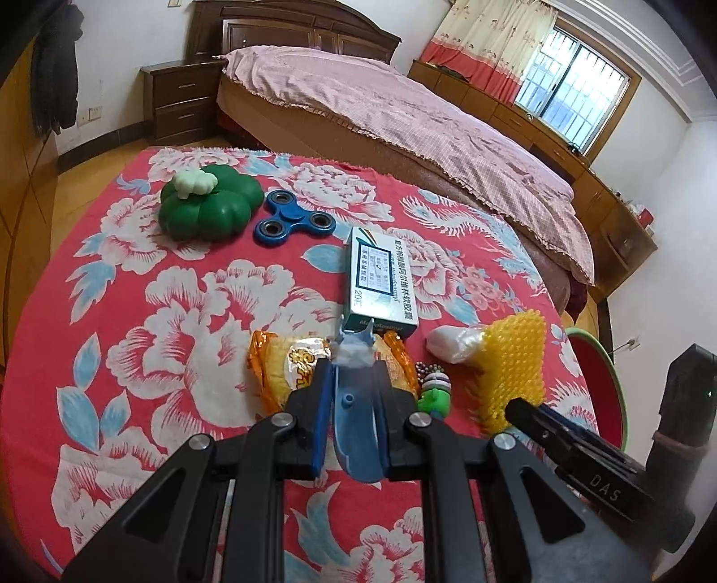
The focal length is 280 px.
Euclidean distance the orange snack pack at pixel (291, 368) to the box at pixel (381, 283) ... 0.091 m
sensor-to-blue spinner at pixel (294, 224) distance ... 0.223 m
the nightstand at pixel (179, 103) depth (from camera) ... 0.974 m
